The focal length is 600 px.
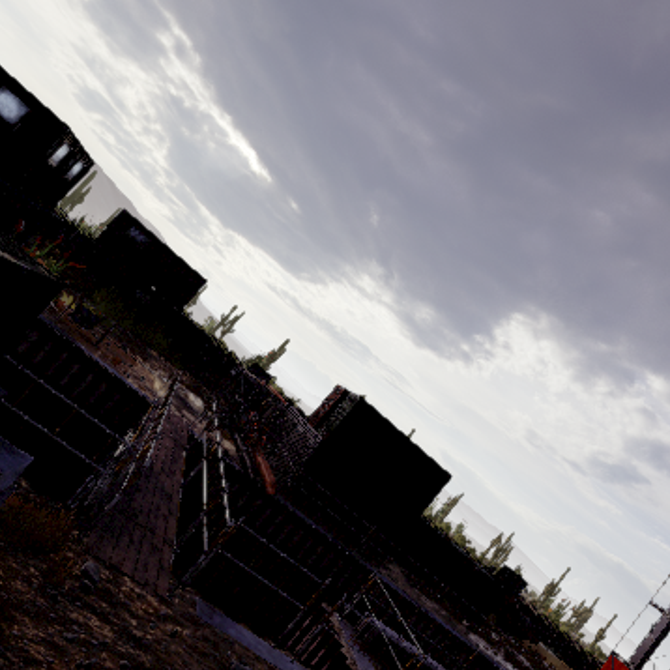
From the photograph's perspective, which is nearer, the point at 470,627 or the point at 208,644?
the point at 208,644

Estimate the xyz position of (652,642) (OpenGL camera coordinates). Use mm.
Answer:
(20561, -19967, -35092)

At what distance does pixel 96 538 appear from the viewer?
28.1 ft

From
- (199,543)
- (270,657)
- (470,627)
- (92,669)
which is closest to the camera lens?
(92,669)

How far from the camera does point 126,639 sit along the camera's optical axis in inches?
266

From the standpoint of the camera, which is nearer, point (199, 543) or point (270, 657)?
point (270, 657)

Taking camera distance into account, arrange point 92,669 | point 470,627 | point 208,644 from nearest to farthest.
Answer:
point 92,669, point 208,644, point 470,627

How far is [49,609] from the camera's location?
6310 millimetres

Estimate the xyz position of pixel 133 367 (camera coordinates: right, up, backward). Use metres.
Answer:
(-8.03, -1.49, -25.11)

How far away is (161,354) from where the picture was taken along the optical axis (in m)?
36.2

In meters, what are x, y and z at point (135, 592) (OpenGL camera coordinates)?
(-2.64, -3.46, -7.92)

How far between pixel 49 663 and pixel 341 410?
927 inches

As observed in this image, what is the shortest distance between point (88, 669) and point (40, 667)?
0.56 m

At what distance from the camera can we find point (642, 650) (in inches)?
1386

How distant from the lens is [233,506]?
69.6ft

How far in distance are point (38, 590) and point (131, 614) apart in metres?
1.29

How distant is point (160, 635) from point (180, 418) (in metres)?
15.1

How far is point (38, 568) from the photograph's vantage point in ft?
22.6

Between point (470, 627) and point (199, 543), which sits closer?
point (199, 543)

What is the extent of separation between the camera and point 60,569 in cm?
681

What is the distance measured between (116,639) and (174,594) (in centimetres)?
209

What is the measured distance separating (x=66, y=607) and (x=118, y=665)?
2.91 ft

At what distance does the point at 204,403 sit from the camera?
30.9m
